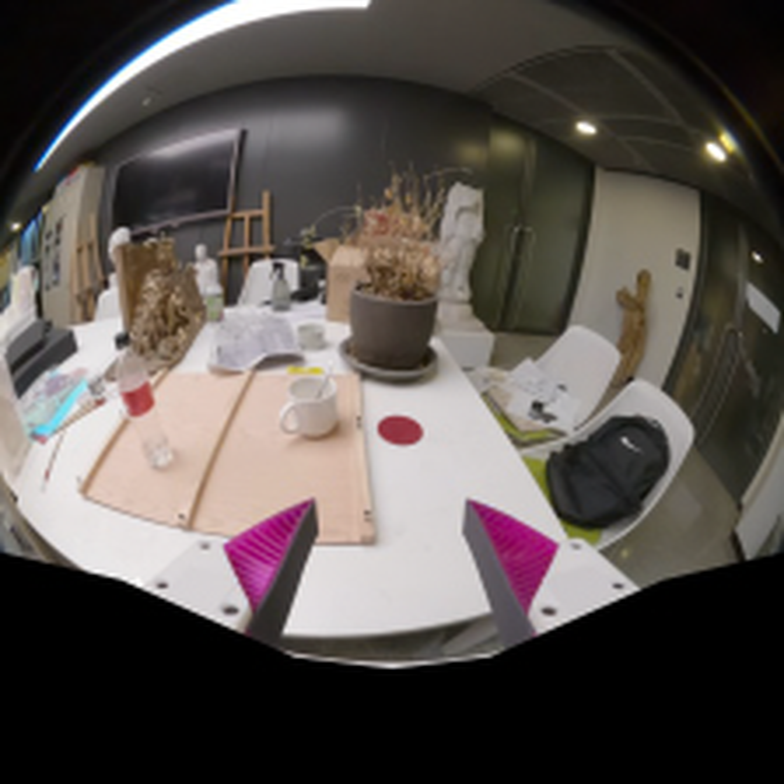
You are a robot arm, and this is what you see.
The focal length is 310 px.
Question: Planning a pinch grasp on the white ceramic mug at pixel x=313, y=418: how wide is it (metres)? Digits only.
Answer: 0.086

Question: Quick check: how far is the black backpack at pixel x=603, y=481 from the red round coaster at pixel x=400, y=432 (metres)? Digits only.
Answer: 0.667

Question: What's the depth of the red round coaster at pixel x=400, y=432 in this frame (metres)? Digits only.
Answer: 0.595

